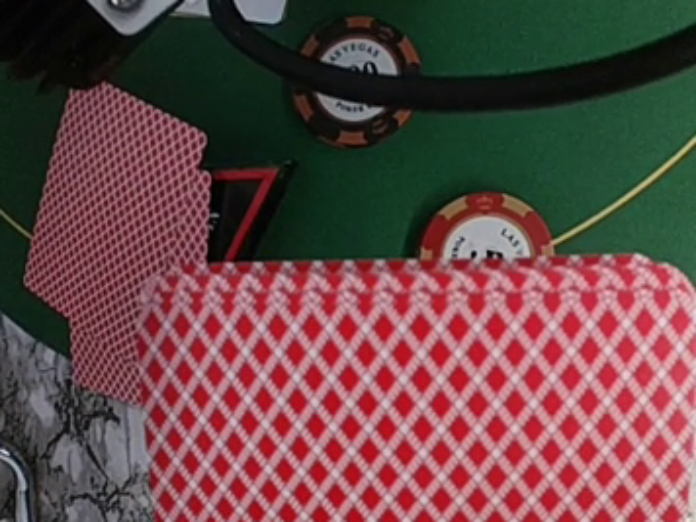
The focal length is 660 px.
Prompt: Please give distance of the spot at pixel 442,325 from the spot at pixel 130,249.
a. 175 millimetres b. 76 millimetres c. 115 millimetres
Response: a

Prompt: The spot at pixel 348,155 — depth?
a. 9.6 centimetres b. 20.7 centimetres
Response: b

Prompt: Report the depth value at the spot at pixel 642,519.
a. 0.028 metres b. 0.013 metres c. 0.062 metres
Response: c

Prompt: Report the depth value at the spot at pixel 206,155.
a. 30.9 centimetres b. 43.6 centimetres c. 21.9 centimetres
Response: c

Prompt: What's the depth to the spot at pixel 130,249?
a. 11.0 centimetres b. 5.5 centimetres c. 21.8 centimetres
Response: c

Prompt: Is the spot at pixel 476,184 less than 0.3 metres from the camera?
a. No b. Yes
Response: b

